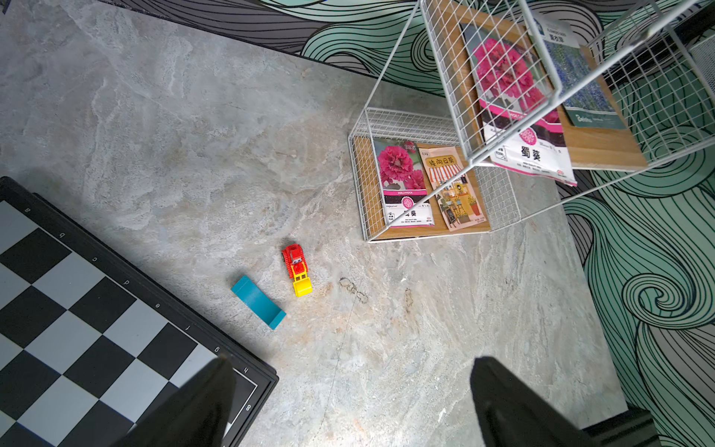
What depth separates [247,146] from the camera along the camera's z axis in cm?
41.3

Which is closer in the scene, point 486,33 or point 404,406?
point 486,33

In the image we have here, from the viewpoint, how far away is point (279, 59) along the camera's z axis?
1.591 ft

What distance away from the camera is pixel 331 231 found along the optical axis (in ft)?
1.40

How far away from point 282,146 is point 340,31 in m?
0.26

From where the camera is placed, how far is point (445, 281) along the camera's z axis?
1.585 ft

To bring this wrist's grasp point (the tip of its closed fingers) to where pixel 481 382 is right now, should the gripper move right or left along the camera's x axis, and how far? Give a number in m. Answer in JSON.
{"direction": "right", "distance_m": 0.045}

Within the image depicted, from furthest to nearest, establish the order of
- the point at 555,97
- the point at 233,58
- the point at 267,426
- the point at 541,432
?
the point at 233,58, the point at 267,426, the point at 555,97, the point at 541,432

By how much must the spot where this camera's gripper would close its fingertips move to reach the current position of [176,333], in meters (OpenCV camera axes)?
(-0.198, 0.060, 0.185)

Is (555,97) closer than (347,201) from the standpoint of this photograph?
Yes

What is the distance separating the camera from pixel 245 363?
299mm

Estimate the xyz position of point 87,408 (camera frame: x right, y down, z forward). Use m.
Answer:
(-0.255, 0.162, 0.239)

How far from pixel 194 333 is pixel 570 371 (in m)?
0.71

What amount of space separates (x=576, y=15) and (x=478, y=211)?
0.42 meters

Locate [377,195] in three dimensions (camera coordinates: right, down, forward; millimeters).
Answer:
(44, -55, 455)

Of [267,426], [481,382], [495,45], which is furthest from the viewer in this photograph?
[267,426]

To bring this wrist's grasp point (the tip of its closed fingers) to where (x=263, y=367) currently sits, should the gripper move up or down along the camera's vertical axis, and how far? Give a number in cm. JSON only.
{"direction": "down", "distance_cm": 11.0}

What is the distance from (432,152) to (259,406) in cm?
52.2

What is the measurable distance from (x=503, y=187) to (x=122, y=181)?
74.0 centimetres

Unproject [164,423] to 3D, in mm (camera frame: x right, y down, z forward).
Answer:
(-48, 47, 64)

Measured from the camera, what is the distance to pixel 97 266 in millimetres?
271

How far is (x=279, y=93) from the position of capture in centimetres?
46.3

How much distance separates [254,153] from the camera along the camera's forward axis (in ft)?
1.36

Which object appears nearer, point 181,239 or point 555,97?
point 555,97

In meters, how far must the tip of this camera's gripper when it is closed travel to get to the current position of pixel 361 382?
0.33

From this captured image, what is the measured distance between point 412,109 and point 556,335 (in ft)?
1.87

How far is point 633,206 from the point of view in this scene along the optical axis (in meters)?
0.62
